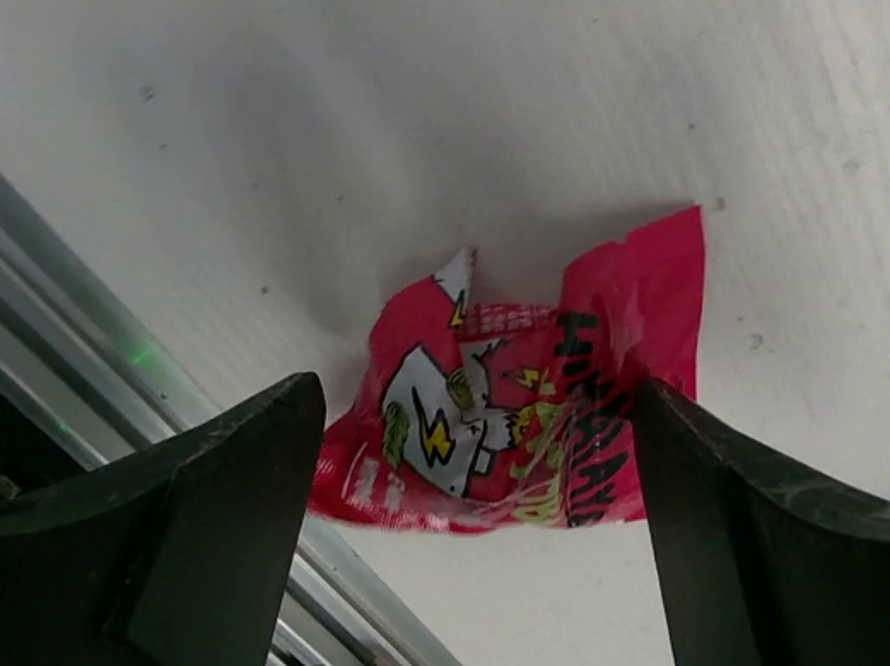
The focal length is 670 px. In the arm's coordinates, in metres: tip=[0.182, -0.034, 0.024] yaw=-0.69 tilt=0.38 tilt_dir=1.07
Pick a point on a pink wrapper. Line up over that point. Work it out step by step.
Pink wrapper: pixel (511, 393)
Going straight down, the gripper lands at: (473, 391)
Error right in the picture ≈ 0.009 m
Error up in the picture ≈ 0.003 m
Picture right, in the arm's axes = (cos(yaw), sin(yaw)) = (cos(-0.69), sin(-0.69)) = (0.771, -0.637)
Picture up, in the arm's axes = (-sin(yaw), cos(yaw)) = (0.637, 0.771)
Move = error right × picture right + error up × picture up = 0.009 × (0.771, -0.637) + 0.003 × (0.637, 0.771) = (0.009, -0.003) m
New position = tip + move = (0.182, -0.034) + (0.009, -0.003) = (0.191, -0.037) m
Distance to move = √(0.009² + (-0.003)²) = 0.009 m
Lined up to begin with (within 0.02 m)? 0.009 < 0.02, so yes
